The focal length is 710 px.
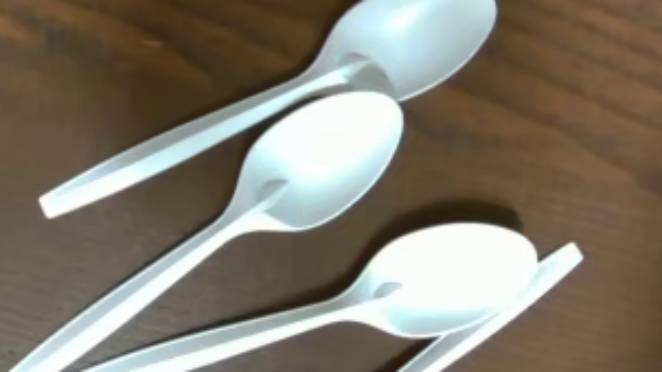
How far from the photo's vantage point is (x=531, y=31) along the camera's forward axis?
27.0 cm

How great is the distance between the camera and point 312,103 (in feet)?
0.794

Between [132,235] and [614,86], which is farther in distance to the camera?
[614,86]

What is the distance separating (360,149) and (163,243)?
0.075 metres

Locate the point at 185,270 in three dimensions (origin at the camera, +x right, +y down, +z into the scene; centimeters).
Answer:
(-5.1, 2.9, 24.3)

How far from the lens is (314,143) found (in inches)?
9.55

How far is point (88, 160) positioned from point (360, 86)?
9.7 cm

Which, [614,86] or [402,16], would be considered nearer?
[402,16]

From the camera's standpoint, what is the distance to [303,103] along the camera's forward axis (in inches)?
9.87

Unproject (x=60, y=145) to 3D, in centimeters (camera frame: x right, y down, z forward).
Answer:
(-9.3, -1.4, 23.9)

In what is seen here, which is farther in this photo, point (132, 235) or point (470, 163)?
point (470, 163)

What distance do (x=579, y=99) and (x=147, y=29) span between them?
6.29 inches

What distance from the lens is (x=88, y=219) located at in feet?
0.785

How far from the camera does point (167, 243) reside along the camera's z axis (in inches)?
9.60

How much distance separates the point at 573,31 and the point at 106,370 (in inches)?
8.23

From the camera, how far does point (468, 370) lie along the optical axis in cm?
26.1

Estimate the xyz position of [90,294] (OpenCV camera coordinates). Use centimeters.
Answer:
(-8.3, 3.7, 23.8)

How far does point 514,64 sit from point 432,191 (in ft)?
0.184

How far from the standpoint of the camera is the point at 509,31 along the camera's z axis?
0.269m

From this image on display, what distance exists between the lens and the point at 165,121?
245mm

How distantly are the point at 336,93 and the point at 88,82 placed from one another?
0.280 feet
